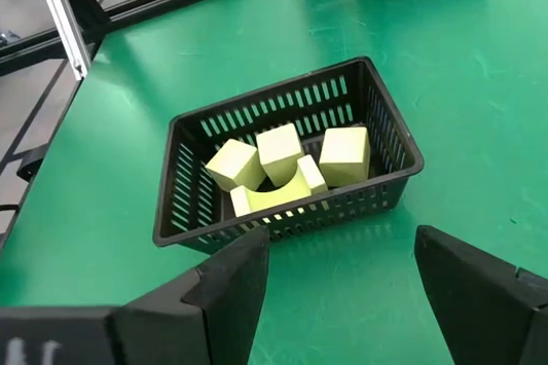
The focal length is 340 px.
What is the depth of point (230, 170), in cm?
22.3
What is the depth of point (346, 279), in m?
0.200
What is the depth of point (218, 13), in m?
0.472
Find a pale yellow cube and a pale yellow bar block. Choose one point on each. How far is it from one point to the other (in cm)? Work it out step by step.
Pale yellow cube: at (233, 168), depth: about 22.4 cm
Pale yellow bar block: at (278, 142), depth: about 23.0 cm
Offset across the image: about 3.4 cm
Depth offset = 23.0 - 22.4 = 0.6 cm
Total distance = sqrt(offset across the image^2 + depth offset^2) = sqrt(3.4^2 + 0.6^2) = 3.5 cm
